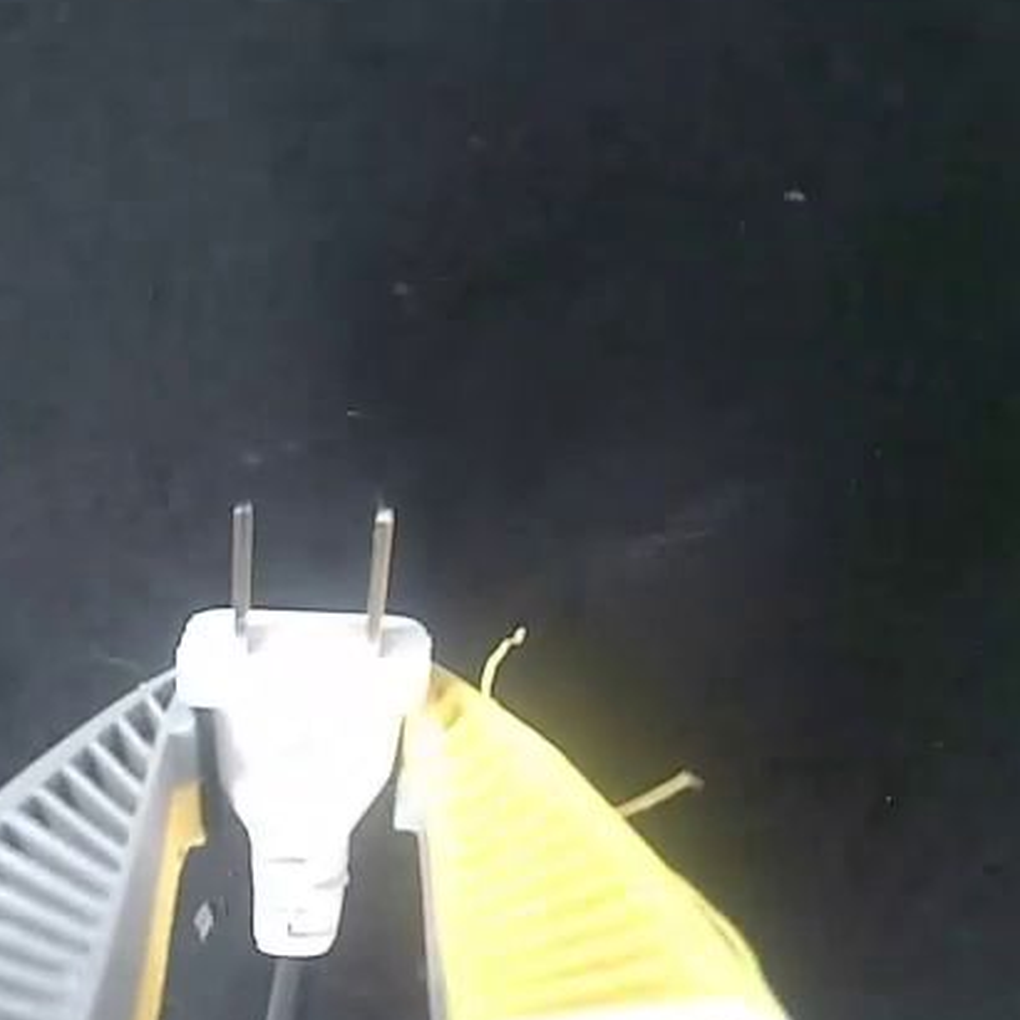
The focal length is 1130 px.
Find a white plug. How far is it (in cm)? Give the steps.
Location: (304, 770)
Endpoints: (179, 678), (393, 757)
Apparent size = sqrt((393 - 179)**2 + (757 - 678)**2) = 228 px
Actual size ~ 2.5 cm
Depth = focal length * actual size / apparent size = 1130 * 2.5 / 228 = 12.4 cm
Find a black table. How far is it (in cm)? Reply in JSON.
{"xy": [787, 336], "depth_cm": 14.9}
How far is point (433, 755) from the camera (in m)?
0.115
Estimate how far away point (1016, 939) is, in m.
0.190
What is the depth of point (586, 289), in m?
0.146
